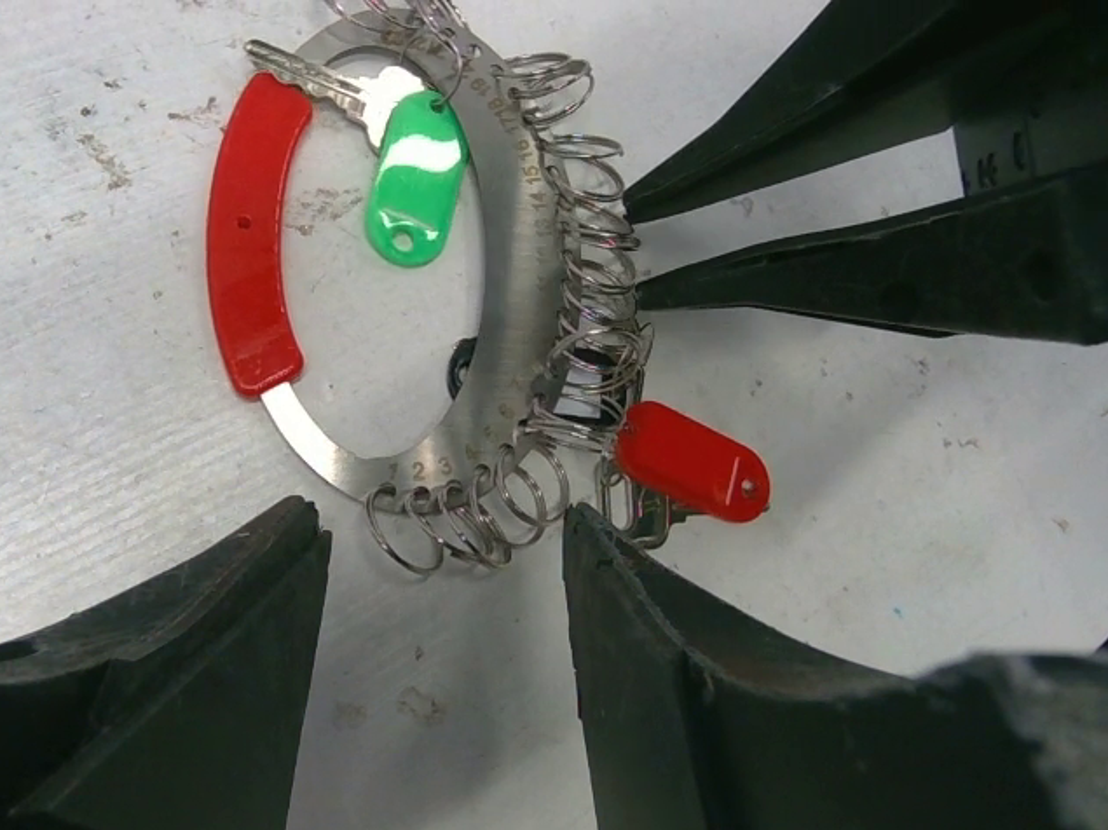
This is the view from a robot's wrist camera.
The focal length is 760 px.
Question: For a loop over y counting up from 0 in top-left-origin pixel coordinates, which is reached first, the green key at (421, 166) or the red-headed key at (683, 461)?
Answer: The green key.

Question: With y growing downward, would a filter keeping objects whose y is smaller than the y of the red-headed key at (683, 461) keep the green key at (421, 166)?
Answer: Yes.

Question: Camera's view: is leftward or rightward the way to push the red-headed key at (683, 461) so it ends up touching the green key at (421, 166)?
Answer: Leftward.

